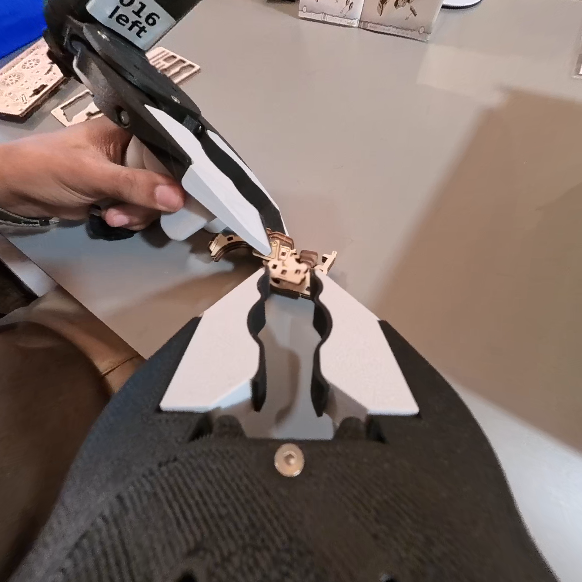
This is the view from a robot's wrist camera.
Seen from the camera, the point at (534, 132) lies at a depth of 21.5 cm.
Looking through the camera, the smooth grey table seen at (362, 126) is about 23.9 cm away.
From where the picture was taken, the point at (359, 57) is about 28.3 cm away.
